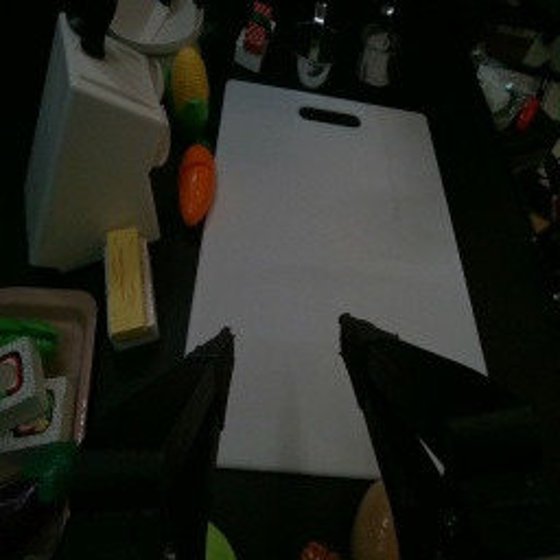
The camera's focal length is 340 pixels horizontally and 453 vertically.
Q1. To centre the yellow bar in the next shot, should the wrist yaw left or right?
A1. left

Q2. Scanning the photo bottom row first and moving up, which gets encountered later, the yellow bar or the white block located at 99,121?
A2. the white block

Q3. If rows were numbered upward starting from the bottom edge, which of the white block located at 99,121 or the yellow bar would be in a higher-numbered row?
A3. the white block

